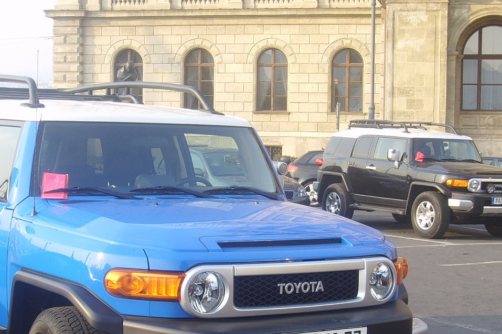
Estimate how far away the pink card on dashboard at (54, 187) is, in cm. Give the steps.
Edges: (41, 185), (68, 185)
Physical size ~ 15.0 cm
Size in pixels = 68 - 41 = 27 px
Focal length ~ 870 px
Distance from the camera = focal length * physical size / size in pixels = 870 * 15.0 / 27 = 483.3 cm
